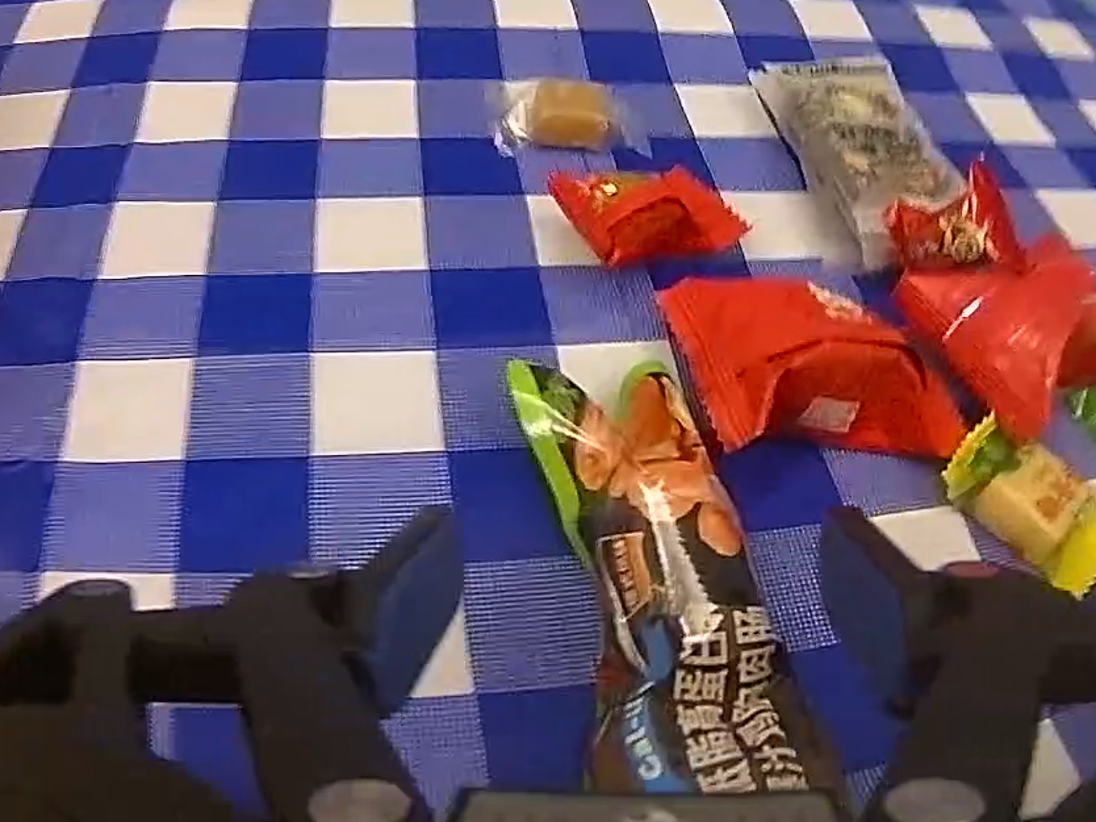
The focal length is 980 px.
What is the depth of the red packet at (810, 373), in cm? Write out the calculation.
Real size ≈ 3.4 cm
Edges: (808, 438), (814, 285)
Size in pixels = √((814 − 808)² + (438 − 285)²) = 153 px
Depth = focal length × real size / size in pixels = 980 × 3.4 / 153 = 21.8 cm
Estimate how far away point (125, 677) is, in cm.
7.2
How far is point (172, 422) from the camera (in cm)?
19.2
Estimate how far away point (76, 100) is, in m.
0.259
